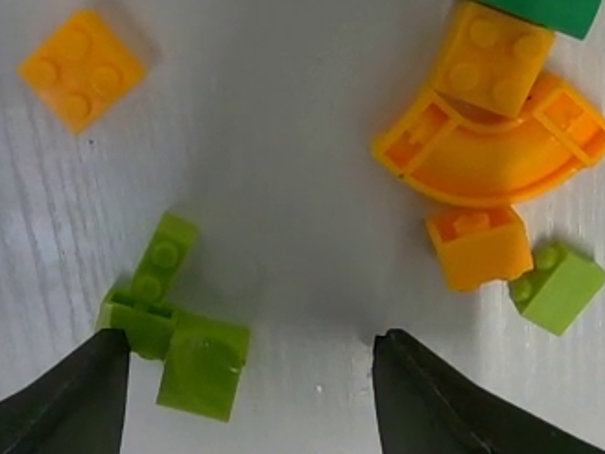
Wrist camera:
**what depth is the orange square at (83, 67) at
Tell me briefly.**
5.1 inches from the camera.

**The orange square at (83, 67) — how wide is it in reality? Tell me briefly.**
Something like 0.7 inches.

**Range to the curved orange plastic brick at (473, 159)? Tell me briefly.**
Close to 5.2 inches.

